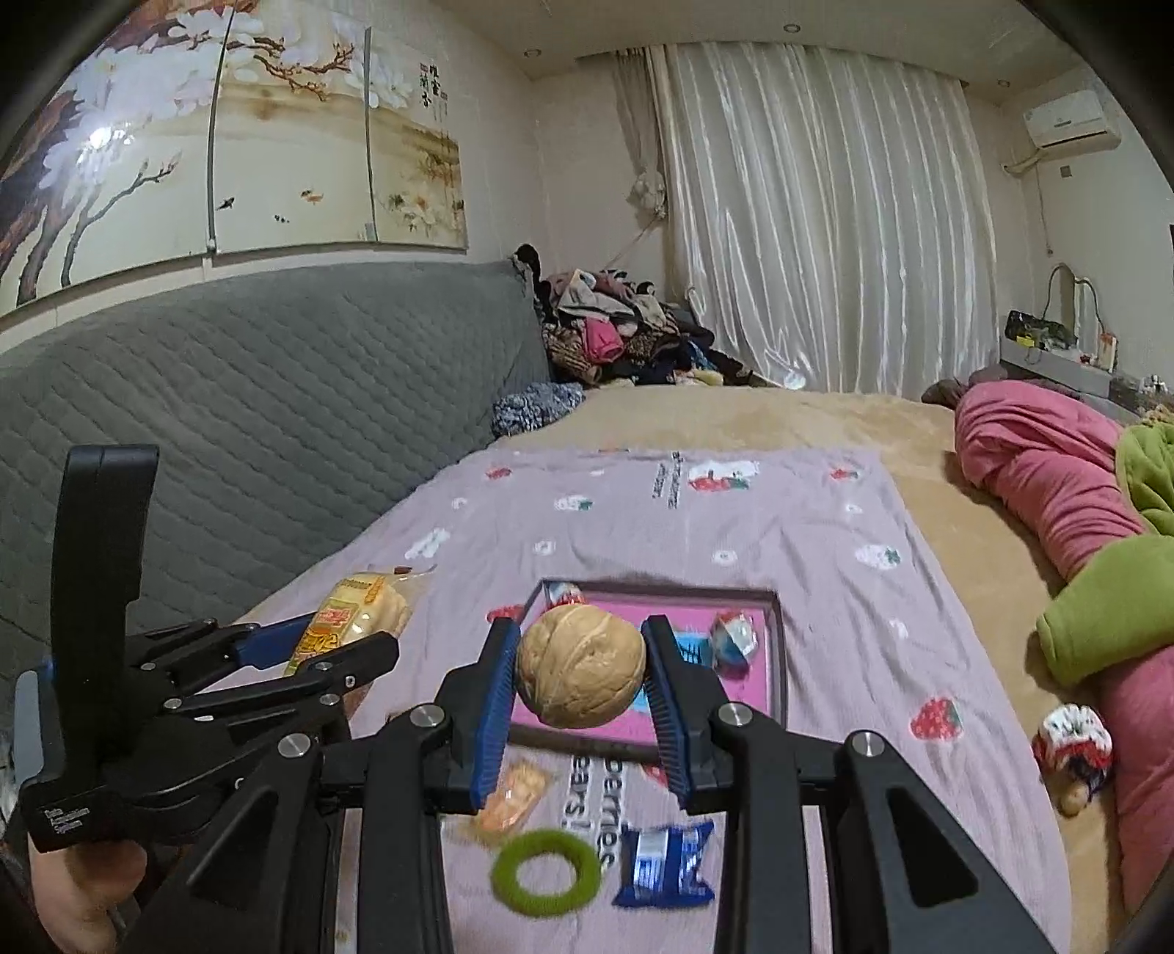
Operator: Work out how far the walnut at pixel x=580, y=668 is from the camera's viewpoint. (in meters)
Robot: about 0.095 m
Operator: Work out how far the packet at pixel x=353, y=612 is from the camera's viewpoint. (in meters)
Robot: about 0.183 m
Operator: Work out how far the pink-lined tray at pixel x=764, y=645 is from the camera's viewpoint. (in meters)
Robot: about 0.464 m
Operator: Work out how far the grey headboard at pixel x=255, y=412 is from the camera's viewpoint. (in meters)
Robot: about 0.652 m
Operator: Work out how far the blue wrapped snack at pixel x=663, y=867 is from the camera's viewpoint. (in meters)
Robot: about 0.245 m
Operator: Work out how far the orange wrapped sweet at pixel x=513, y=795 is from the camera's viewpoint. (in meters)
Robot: about 0.318 m
